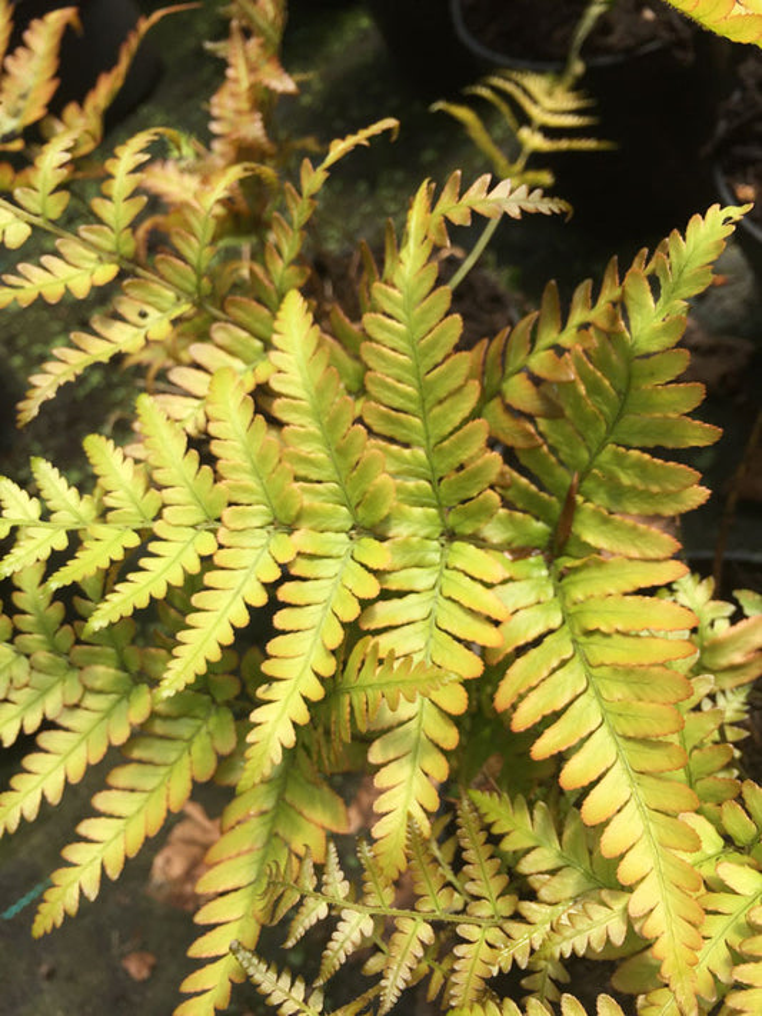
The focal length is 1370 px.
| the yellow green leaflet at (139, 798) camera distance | 0.371 meters |
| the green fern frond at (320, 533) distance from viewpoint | 0.365 meters |
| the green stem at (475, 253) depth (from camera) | 0.471 meters |
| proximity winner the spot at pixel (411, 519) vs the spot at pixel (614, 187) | the spot at pixel (411, 519) |
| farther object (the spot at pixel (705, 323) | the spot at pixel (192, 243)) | the spot at pixel (705, 323) |
